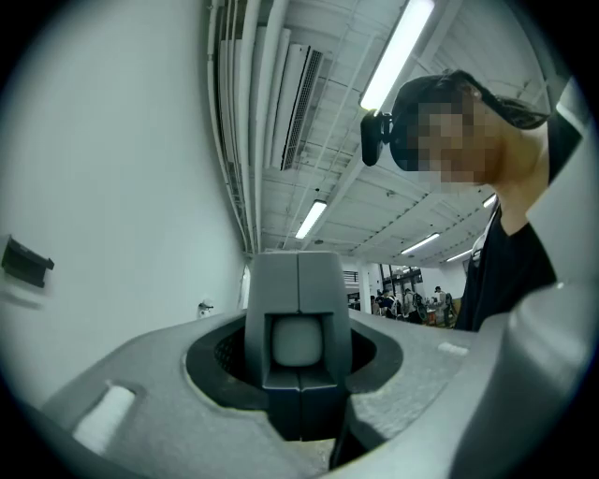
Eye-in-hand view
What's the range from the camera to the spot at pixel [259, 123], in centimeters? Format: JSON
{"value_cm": 102.5}
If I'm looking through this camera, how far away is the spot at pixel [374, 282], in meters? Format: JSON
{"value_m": 4.446}
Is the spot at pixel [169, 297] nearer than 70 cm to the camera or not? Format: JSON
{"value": false}
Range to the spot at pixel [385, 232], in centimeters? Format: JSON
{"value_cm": 302.0}
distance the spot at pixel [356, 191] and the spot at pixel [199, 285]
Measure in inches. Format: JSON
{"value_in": 102.0}
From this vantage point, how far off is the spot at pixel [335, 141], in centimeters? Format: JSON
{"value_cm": 146.2}
